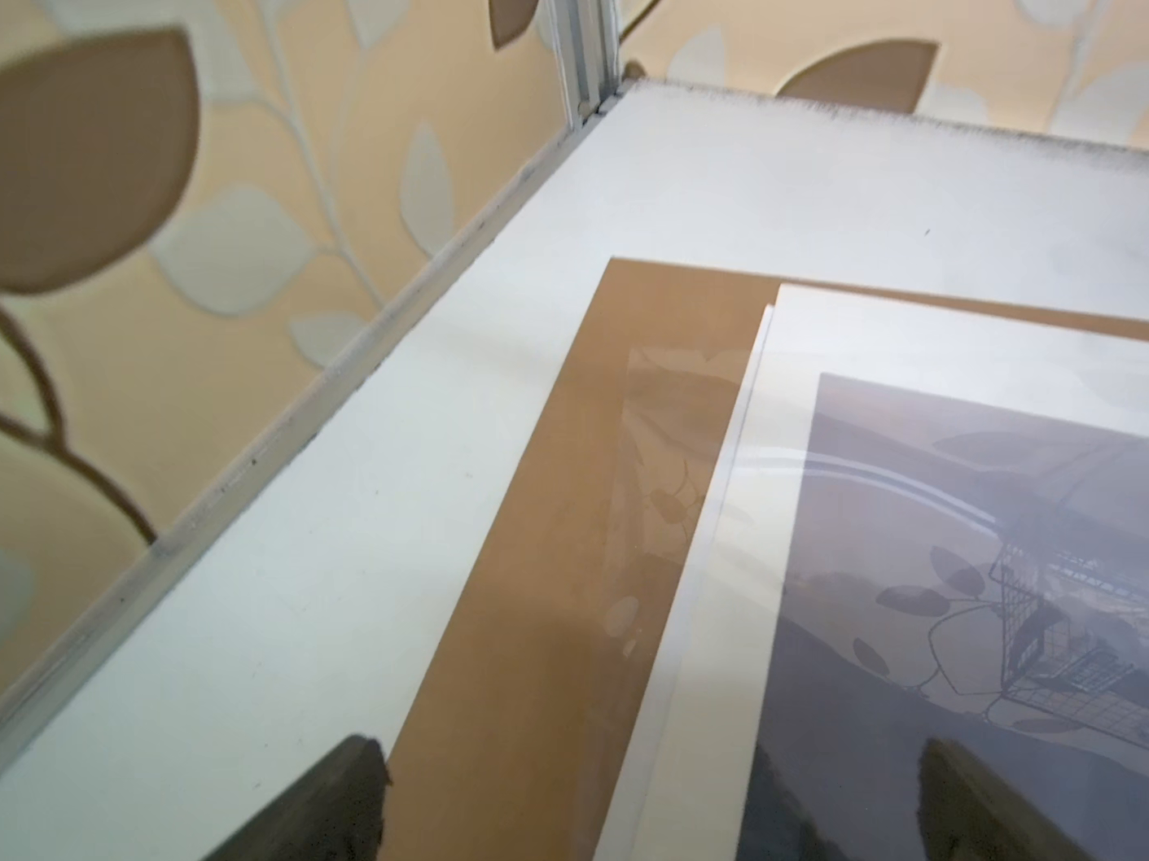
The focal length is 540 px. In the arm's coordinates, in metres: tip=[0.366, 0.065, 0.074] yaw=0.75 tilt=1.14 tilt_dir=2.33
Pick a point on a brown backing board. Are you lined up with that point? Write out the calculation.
Brown backing board: at (551, 562)
Where the gripper would land, going straight down: (655, 824)
Offset right in the image ≈ -0.034 m
Offset up in the image ≈ 0.072 m
Image right, in the arm's axes = (cos(yaw), sin(yaw)) = (cos(0.75), sin(0.75)) = (0.732, 0.682)
Image up, in the arm's axes = (-sin(yaw), cos(yaw)) = (-0.682, 0.732)
Move = offset right × image right + offset up × image up = -0.034 × (0.732, 0.682) + 0.072 × (-0.682, 0.732) = (-0.074, 0.030) m
New position = tip + move = (0.366, 0.065) + (-0.074, 0.030) = (0.292, 0.095) m
Distance to move = √((-0.074)² + 0.030²) = 0.080 m
Lined up (within 0.02 m)? 0.080 ≥ 0.02, so no
